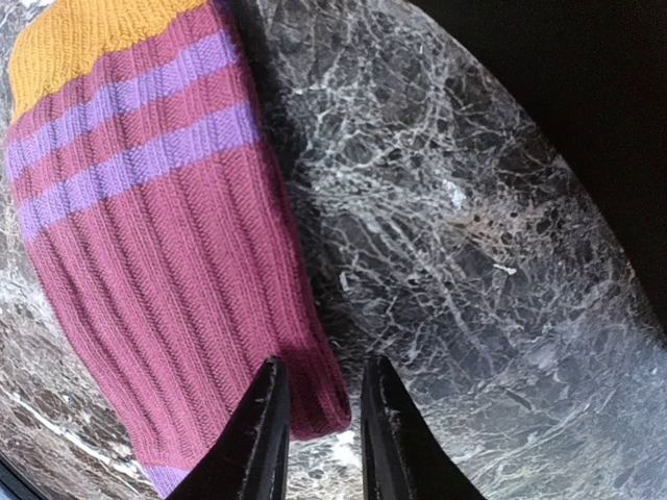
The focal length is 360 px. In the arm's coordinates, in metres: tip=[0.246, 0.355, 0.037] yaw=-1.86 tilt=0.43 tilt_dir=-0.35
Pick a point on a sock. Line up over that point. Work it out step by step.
Sock: at (158, 228)
Where the gripper would land: (327, 357)
Error right in the picture ≈ -0.043 m
Error up in the picture ≈ 0.034 m
Picture right, in the arm's axes = (cos(yaw), sin(yaw)) = (cos(-1.86), sin(-1.86)) = (-0.285, -0.958)
Picture up, in the arm's axes = (-sin(yaw), cos(yaw)) = (0.958, -0.285)
Move = error right * picture right + error up * picture up = -0.043 * (-0.285, -0.958) + 0.034 * (0.958, -0.285) = (0.045, 0.032) m
Target = tip + move = (0.246, 0.355) + (0.045, 0.032) = (0.291, 0.387) m
Length of the move = sqrt(0.045^2 + 0.032^2) = 0.055 m
Lined up before moving (within 0.02 m)? 0.055 >= 0.02, so no
